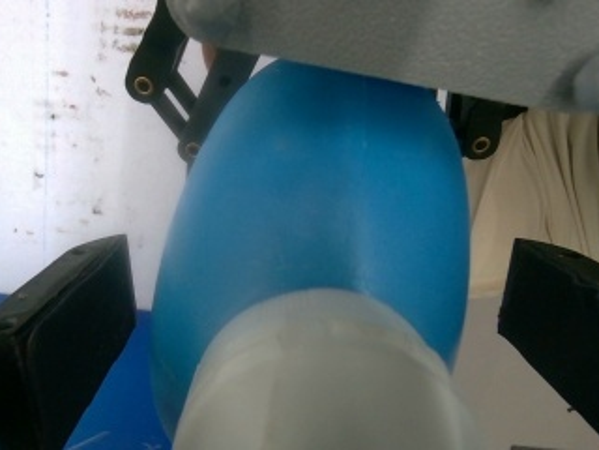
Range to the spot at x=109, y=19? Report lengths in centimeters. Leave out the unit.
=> 27.9
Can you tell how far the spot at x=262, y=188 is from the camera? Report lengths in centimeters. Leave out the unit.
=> 7.0
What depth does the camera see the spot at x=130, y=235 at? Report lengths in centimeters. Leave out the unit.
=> 31.7
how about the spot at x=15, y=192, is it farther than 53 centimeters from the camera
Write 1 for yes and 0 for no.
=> 0
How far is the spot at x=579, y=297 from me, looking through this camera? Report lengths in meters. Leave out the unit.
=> 0.073
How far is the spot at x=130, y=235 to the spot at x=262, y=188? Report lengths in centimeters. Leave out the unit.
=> 27.9
